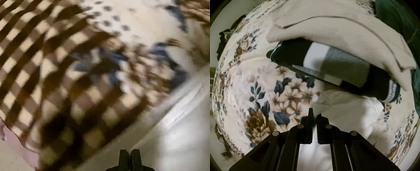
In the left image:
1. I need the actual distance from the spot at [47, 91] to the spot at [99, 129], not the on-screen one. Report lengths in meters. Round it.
0.07m.
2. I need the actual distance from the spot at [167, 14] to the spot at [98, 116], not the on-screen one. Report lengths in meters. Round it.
0.21m.
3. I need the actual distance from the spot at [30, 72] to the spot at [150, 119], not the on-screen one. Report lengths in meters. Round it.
0.15m.
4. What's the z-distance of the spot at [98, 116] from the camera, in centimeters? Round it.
16cm.
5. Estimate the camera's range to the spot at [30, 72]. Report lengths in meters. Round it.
0.16m.
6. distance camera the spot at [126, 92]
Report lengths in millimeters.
180mm.
